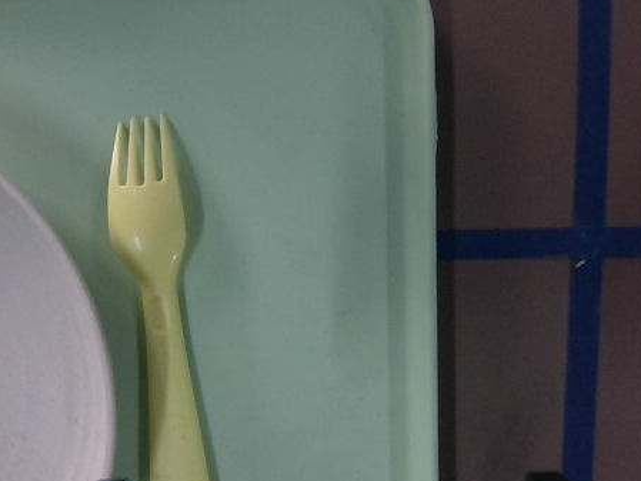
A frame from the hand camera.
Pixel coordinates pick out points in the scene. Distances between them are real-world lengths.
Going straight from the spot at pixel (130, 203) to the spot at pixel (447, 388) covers 12cm.
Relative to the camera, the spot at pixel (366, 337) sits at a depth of 23cm.
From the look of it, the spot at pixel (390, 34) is 22cm from the camera.
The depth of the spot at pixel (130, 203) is 22cm.
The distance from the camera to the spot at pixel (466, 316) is 23cm.
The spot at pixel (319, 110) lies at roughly 22cm from the camera.
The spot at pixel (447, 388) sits 23cm from the camera.
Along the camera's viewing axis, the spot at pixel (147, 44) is 22cm out.
